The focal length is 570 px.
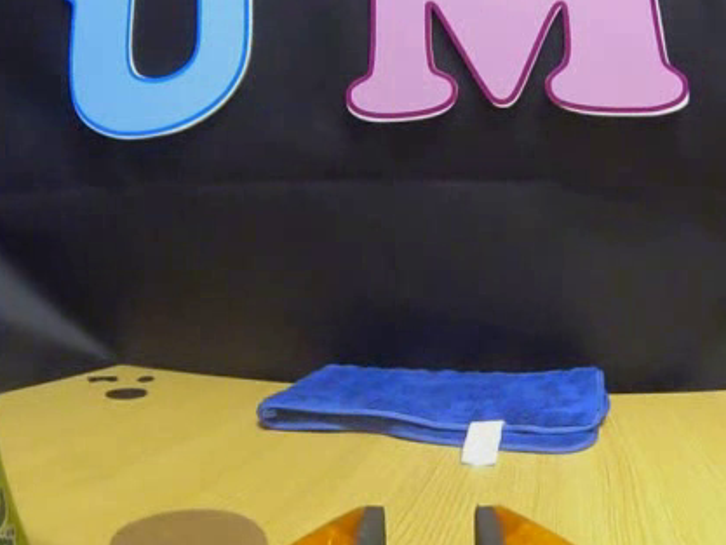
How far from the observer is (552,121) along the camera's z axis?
56.1 centimetres

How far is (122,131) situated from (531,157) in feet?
1.695

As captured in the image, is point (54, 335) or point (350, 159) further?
point (54, 335)

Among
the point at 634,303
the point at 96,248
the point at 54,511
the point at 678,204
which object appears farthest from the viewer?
the point at 96,248

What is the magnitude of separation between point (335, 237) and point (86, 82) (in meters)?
0.428

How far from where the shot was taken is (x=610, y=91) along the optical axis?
529mm

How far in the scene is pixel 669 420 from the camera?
1.663ft

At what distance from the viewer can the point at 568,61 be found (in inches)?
20.91

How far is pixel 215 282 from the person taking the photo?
0.726 meters

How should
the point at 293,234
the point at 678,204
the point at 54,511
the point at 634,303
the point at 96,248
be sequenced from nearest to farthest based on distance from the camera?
the point at 54,511 < the point at 678,204 < the point at 634,303 < the point at 293,234 < the point at 96,248

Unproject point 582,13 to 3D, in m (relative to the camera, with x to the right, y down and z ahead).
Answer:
(0.229, -0.320, 0.509)

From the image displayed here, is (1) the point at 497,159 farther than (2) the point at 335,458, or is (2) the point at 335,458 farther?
(1) the point at 497,159

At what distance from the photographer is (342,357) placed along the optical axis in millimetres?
717

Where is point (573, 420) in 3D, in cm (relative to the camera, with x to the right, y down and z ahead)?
(19.6, 16.0, 48.3)

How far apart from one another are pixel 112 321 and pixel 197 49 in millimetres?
463

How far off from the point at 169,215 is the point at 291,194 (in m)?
0.178

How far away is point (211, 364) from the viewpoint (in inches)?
30.48

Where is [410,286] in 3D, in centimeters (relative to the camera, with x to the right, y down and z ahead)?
(5.6, 1.9, 66.3)

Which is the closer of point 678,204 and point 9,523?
point 9,523

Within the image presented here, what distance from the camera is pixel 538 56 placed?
540mm

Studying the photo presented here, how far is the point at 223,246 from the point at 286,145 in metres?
0.170

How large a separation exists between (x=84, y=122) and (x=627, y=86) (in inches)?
27.15

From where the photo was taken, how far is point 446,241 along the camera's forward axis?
0.635m
